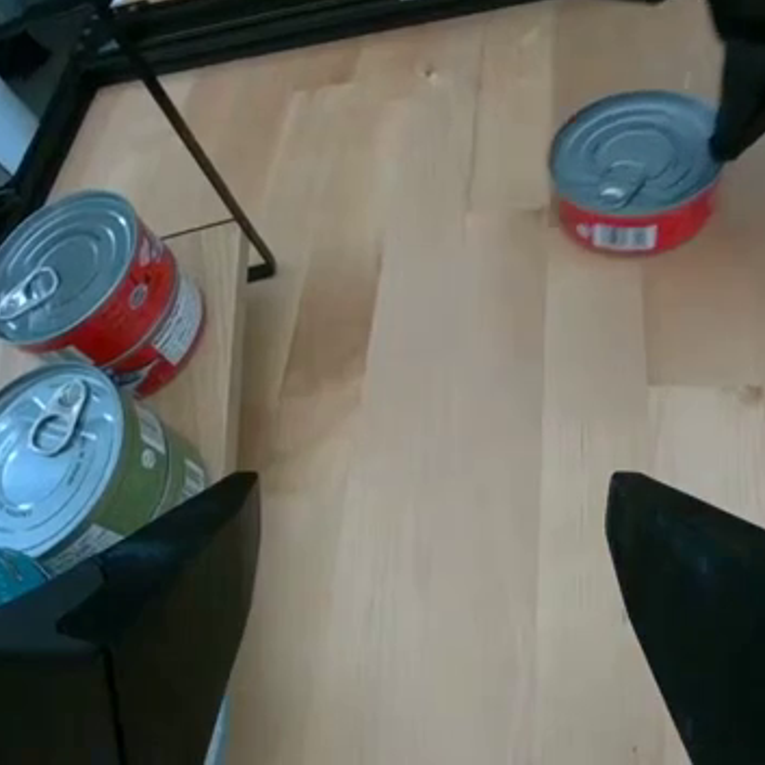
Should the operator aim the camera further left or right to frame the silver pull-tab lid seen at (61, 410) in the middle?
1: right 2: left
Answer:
2
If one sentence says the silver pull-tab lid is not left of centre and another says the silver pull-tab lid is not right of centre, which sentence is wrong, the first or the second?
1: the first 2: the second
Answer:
1
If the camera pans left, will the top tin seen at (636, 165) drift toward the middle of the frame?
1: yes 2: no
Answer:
2
